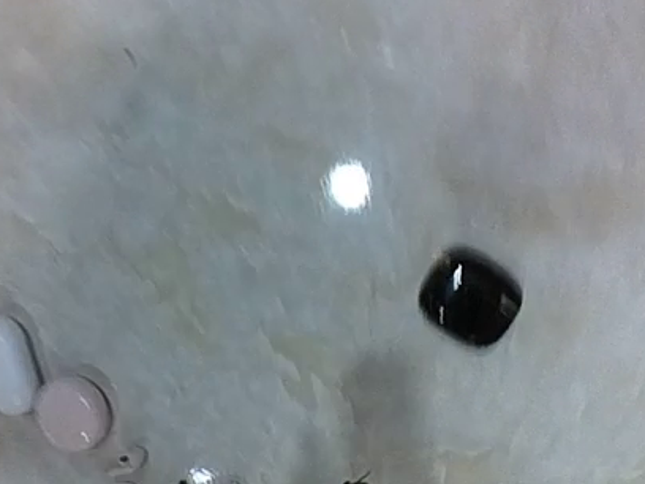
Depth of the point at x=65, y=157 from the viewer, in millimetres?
318 mm or so.
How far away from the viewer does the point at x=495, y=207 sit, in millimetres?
Its depth is about 297 mm.
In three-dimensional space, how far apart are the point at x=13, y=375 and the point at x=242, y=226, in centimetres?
17.4 cm or so.
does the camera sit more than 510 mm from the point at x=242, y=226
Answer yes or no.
No
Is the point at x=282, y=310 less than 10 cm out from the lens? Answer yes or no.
No
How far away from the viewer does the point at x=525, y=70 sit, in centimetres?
Maybe 30.0 cm.
